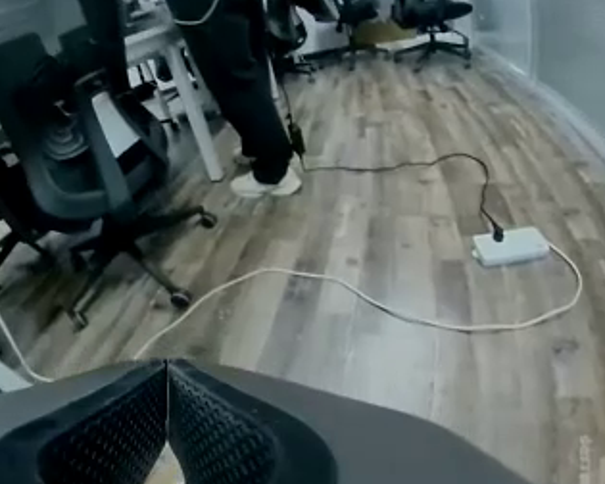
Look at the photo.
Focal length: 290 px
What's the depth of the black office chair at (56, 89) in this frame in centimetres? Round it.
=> 44cm
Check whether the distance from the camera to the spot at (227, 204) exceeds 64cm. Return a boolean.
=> True
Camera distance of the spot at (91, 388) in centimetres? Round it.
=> 7cm
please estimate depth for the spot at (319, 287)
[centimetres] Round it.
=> 85cm
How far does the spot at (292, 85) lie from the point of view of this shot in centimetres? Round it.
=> 237cm
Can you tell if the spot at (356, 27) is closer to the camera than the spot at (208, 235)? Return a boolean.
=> False
